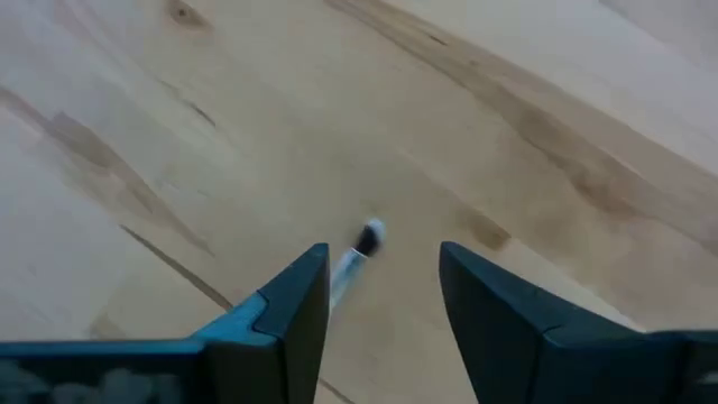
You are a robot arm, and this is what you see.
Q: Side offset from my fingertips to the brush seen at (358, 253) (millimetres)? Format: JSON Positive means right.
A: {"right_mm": -10}
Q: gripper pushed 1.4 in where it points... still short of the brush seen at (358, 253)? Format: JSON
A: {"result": false}
